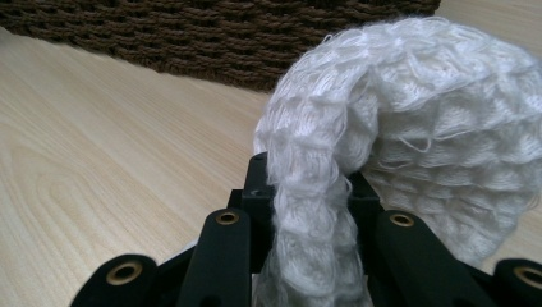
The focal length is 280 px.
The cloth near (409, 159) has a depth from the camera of 3.3 inches.
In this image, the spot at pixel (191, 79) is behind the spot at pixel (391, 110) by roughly 5.8 inches.
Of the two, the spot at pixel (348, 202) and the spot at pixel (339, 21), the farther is the spot at pixel (339, 21).
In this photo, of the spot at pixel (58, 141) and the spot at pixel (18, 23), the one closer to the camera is the spot at pixel (58, 141).
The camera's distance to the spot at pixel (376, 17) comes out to 5.6 inches.
